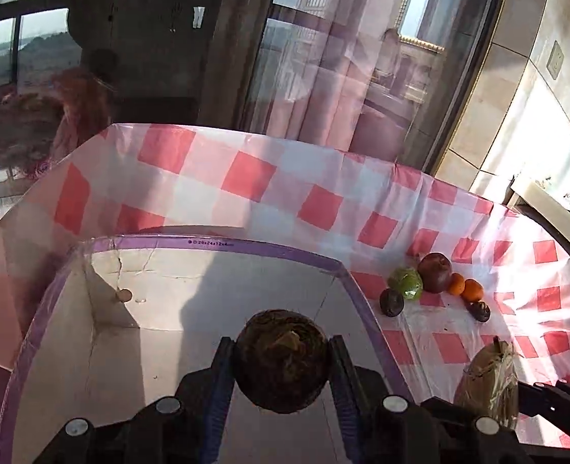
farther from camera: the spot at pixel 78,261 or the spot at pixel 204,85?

the spot at pixel 204,85

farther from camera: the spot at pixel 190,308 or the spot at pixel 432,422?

the spot at pixel 190,308

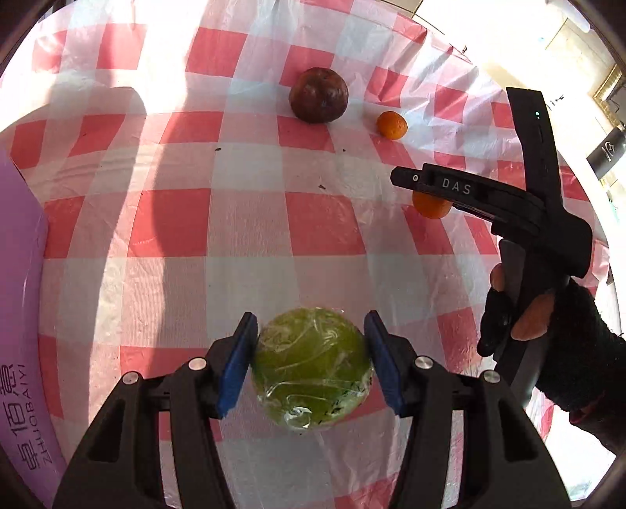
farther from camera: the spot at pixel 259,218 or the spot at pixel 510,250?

the spot at pixel 259,218

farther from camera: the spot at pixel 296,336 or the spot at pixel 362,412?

the spot at pixel 362,412

